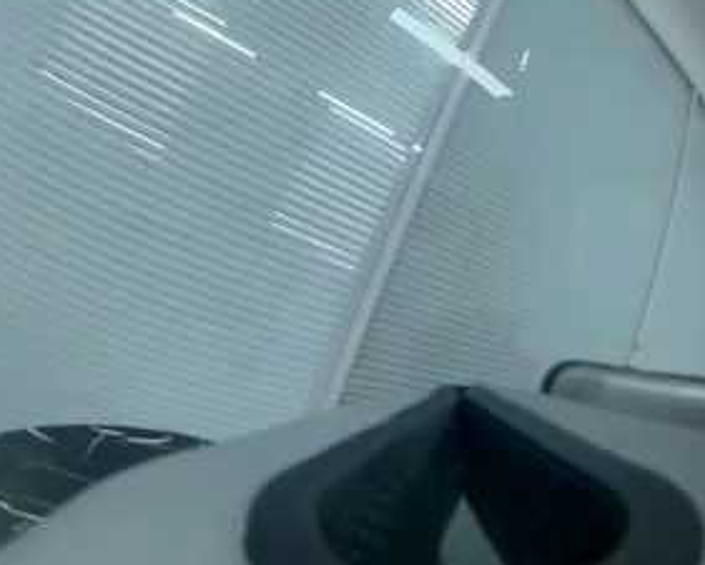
What's the camera depth reading for the blinds at (181, 94)?
About 26 inches from the camera.
the surface at (154, 136) further from lens than the surface at (425, 232)
True or false?
False
Depth estimate for the surface at (267, 382), please.
33 inches.
Tell me which of the surface at (492, 322) and the surface at (661, 272) is more distant from the lens.
Farther: the surface at (661, 272)
Roughly how far is the surface at (375, 332) from the blinds at (181, 94) in the actual scene?
26 inches or so.
Quick one: depth of the surface at (375, 332)?
The depth is 35 inches.
Quick one: depth of the surface at (457, 277)?
About 37 inches.
How far apart, point to point, are the surface at (457, 277) and the surface at (425, 232)?
That's roughly 6 inches.
